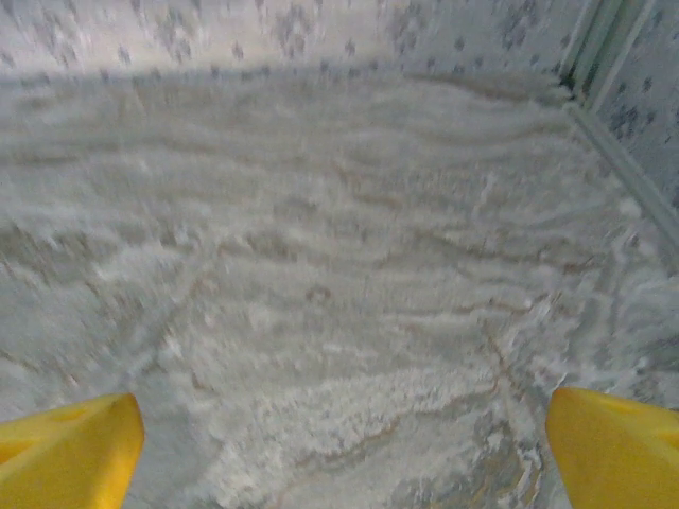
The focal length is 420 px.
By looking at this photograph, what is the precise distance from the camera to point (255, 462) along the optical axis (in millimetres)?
190

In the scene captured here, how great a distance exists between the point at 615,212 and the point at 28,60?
54.9 cm

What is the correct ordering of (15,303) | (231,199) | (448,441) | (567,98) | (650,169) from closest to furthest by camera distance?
(448,441) < (15,303) < (231,199) < (650,169) < (567,98)

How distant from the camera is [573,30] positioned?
0.427 m

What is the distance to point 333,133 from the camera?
1.171 feet

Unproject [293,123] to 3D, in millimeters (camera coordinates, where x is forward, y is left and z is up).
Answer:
(367, 42, 117)

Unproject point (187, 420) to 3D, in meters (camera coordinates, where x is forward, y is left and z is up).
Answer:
(0.202, 0.076, -0.081)

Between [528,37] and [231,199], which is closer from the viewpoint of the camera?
[231,199]

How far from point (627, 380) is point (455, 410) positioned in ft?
0.310

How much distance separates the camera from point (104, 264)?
26.5cm

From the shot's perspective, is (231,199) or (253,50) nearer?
(231,199)

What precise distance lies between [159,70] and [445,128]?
0.298m

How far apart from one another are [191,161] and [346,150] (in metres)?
0.126

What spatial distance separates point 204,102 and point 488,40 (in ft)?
0.975

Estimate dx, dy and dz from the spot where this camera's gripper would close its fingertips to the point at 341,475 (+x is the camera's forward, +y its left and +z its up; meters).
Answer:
(0.094, 0.001, -0.065)

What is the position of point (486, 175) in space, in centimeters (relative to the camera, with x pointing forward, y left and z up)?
(32.0, -11.3, 6.2)

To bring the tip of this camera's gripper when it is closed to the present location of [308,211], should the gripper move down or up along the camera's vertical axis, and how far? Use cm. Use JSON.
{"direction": "up", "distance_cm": 6.6}

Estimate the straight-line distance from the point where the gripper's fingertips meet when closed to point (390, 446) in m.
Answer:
0.117

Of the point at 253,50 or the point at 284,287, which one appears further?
the point at 253,50

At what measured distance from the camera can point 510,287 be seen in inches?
9.97

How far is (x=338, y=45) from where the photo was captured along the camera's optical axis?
421 millimetres

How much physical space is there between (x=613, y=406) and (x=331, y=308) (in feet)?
0.572

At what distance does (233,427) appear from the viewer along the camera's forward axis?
0.657ft

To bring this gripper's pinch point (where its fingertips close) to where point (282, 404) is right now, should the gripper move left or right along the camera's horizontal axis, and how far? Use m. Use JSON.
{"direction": "left", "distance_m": 0.030}

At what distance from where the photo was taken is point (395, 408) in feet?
0.676

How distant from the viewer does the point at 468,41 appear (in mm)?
429

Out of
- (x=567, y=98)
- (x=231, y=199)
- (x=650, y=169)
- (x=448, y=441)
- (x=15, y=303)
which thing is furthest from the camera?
(x=567, y=98)
